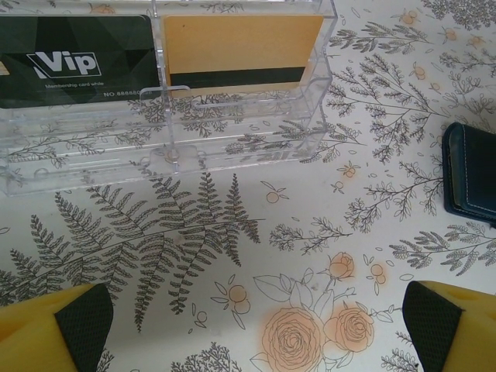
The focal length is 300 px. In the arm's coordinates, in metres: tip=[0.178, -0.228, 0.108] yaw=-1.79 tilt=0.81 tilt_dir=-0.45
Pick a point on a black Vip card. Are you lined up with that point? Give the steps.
Black Vip card: at (74, 62)
Spot straight below the gripper: (219, 294)
Offset right in the picture ≈ -0.083 m
Offset up in the picture ≈ 0.113 m
Picture right, in the arm's axes = (cos(yaw), sin(yaw)) = (cos(-1.79), sin(-1.79)) = (-0.217, -0.976)
Picture up, in the arm's axes = (-sin(yaw), cos(yaw)) = (0.976, -0.217)
Move = offset right × picture right + offset up × picture up = -0.083 × (-0.217, -0.976) + 0.113 × (0.976, -0.217) = (0.128, 0.056) m
Target = tip + move = (0.178, -0.228) + (0.128, 0.056) = (0.306, -0.172) m
Length of the move = √(0.128² + 0.056²) = 0.140 m
Lined up (within 0.02 m)? 0.140 ≥ 0.02, so no
